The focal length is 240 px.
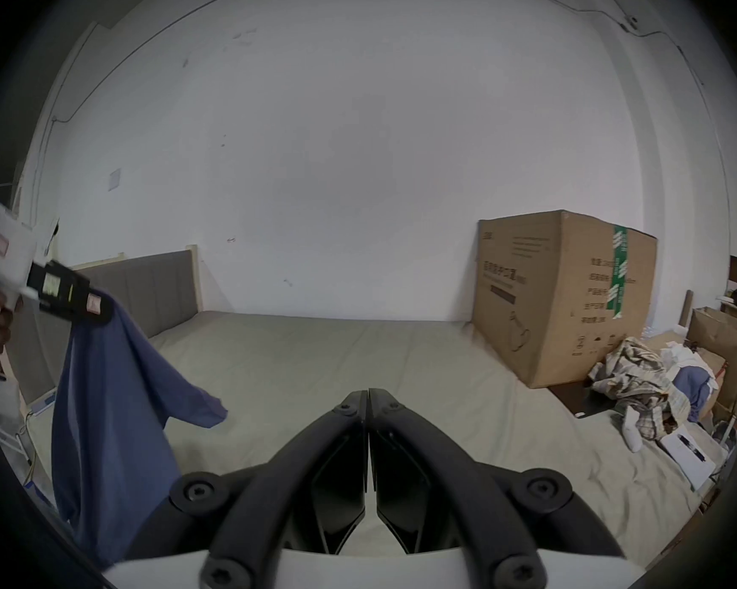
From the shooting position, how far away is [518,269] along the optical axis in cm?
69.6

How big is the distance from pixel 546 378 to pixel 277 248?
1.240m

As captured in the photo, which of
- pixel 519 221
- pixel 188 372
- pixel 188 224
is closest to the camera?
pixel 188 372

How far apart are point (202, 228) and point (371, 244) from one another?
97.9cm

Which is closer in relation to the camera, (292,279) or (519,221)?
(519,221)

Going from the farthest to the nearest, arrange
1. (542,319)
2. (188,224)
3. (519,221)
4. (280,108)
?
(188,224)
(280,108)
(519,221)
(542,319)

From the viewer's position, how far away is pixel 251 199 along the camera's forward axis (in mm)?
1093

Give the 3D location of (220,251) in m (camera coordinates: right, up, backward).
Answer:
(-0.820, 0.231, -1.167)

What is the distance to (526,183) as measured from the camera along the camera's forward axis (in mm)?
968

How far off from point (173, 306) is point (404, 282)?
1.192 m

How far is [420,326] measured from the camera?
1062 millimetres

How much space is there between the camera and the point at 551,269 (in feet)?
1.684

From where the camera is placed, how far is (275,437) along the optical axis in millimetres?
424

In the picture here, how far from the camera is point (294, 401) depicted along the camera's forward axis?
548 mm

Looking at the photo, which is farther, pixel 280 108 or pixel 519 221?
pixel 280 108

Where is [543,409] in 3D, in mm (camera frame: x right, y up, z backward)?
(443, -299, -465)

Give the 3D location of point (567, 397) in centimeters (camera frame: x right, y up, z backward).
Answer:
(55.7, -29.6, -48.5)

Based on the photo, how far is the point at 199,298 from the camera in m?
1.207

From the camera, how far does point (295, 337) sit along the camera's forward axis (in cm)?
93.4

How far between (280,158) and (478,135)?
992 mm

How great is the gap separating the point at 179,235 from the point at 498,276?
67.72 inches

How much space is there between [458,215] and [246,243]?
42.24 inches

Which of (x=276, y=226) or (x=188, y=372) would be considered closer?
(x=188, y=372)
